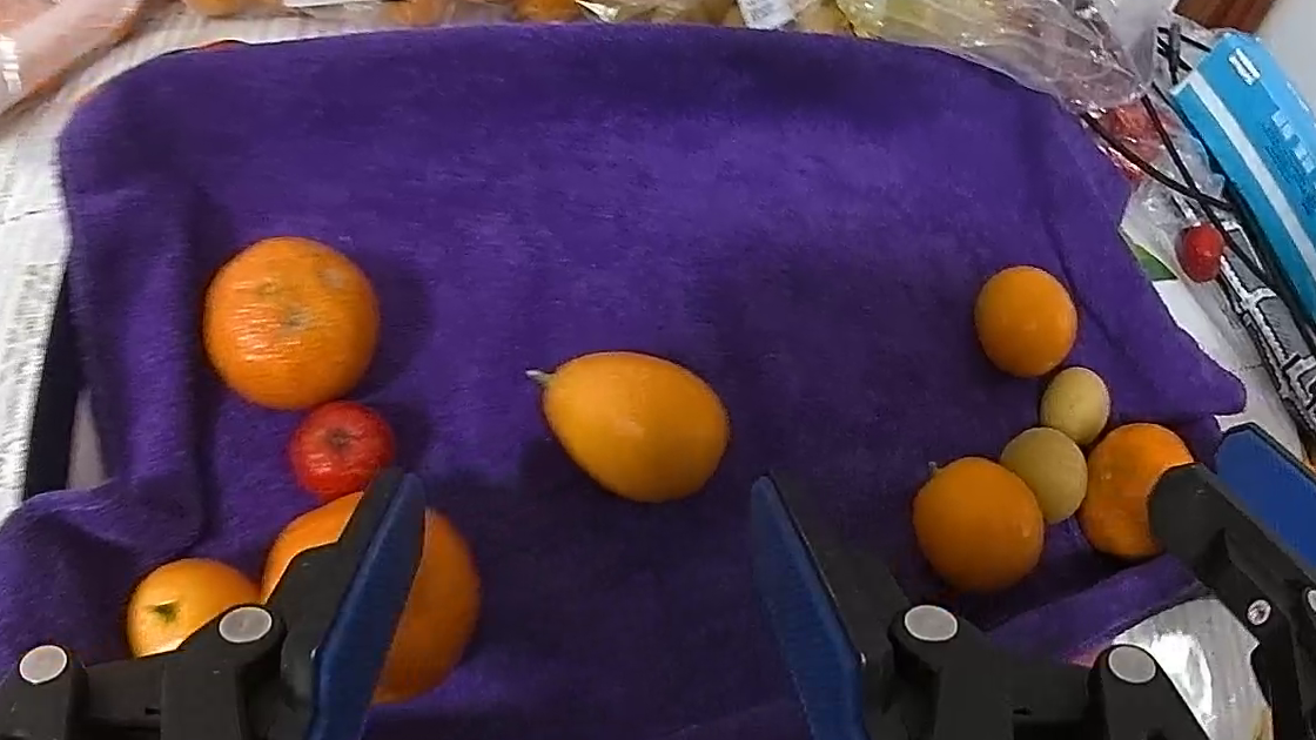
So to get the small red fruit @ (x=341, y=449) to the purple towel @ (x=599, y=177), are we moving it closer to the camera or farther from the camera?
farther
Is the orange mango less than 25 mm in width?
no
Horizontally in the photo, is the path from the purple towel @ (x=599, y=177) to the small red fruit @ (x=341, y=449) to the right or to the left?
left
In terms of the image's left and right, which way does the small red fruit @ (x=341, y=449) go to reach the orange mango?
right
